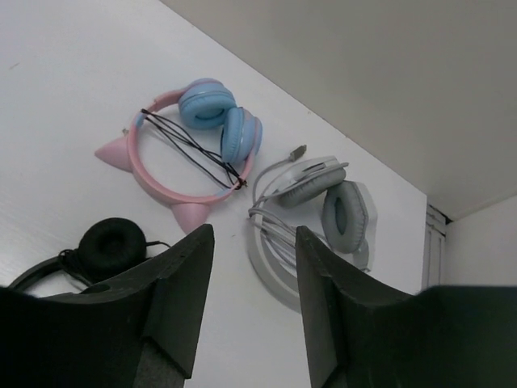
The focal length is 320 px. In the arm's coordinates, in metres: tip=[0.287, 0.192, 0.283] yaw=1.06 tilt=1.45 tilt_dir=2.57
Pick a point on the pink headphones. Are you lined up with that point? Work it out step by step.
Pink headphones: pixel (207, 104)
Where the gripper would land if lowered vertically: (163, 324)
Gap right in the picture ~ 0.002 m
Gap up in the picture ~ 0.287 m
Picture right, in the arm's axes = (cos(yaw), sin(yaw)) = (cos(1.06), sin(1.06)) = (0.489, 0.872)
Picture up, in the arm's axes = (-sin(yaw), cos(yaw)) = (-0.872, 0.489)
Move = gap right * picture right + gap up * picture up = 0.002 * (0.489, 0.872) + 0.287 * (-0.872, 0.489) = (-0.249, 0.142) m
Target = tip + move = (0.287, 0.192) + (-0.249, 0.142) = (0.038, 0.334) m
Length of the move = sqrt((-0.249)**2 + 0.142**2) = 0.287 m
Lined up (within 0.02 m)? 0.287 >= 0.02, so no
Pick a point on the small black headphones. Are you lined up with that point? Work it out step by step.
Small black headphones: pixel (114, 246)
Where the gripper would land if lowered vertically: (163, 324)
Gap right in the picture ~ -0.069 m
Gap up in the picture ~ 0.067 m
Picture right, in the arm's axes = (cos(yaw), sin(yaw)) = (cos(1.06), sin(1.06)) = (0.489, 0.872)
Picture up, in the arm's axes = (-sin(yaw), cos(yaw)) = (-0.872, 0.489)
Move = gap right * picture right + gap up * picture up = -0.069 * (0.489, 0.872) + 0.067 * (-0.872, 0.489) = (-0.092, -0.027) m
Target = tip + move = (0.287, 0.192) + (-0.092, -0.027) = (0.195, 0.165) m
Length of the move = sqrt((-0.092)**2 + (-0.027)**2) = 0.096 m
Lined up (within 0.02 m)? 0.096 >= 0.02, so no
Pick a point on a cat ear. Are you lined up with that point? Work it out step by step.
Cat ear: pixel (114, 153)
Where the gripper would land if lowered vertically: (163, 324)
Gap right in the picture ~ -0.101 m
Gap up in the picture ~ 0.200 m
Picture right, in the arm's axes = (cos(yaw), sin(yaw)) = (cos(1.06), sin(1.06)) = (0.489, 0.872)
Picture up, in the arm's axes = (-sin(yaw), cos(yaw)) = (-0.872, 0.489)
Move = gap right * picture right + gap up * picture up = -0.101 * (0.489, 0.872) + 0.200 * (-0.872, 0.489) = (-0.224, 0.010) m
Target = tip + move = (0.287, 0.192) + (-0.224, 0.010) = (0.063, 0.202) m
Length of the move = sqrt((-0.224)**2 + 0.010**2) = 0.224 m
Lined up (within 0.02 m)? 0.224 >= 0.02, so no
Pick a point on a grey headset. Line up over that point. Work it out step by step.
Grey headset: pixel (349, 214)
Where the gripper would land if lowered vertically: (163, 324)
Gap right in the picture ~ 0.228 m
Gap up in the picture ~ 0.156 m
Picture right, in the arm's axes = (cos(yaw), sin(yaw)) = (cos(1.06), sin(1.06)) = (0.489, 0.872)
Picture up, in the arm's axes = (-sin(yaw), cos(yaw)) = (-0.872, 0.489)
Move = gap right * picture right + gap up * picture up = 0.228 * (0.489, 0.872) + 0.156 * (-0.872, 0.489) = (-0.025, 0.275) m
Target = tip + move = (0.287, 0.192) + (-0.025, 0.275) = (0.262, 0.467) m
Length of the move = sqrt((-0.025)**2 + 0.275**2) = 0.276 m
Lined up already (within 0.02 m)? 0.276 >= 0.02, so no
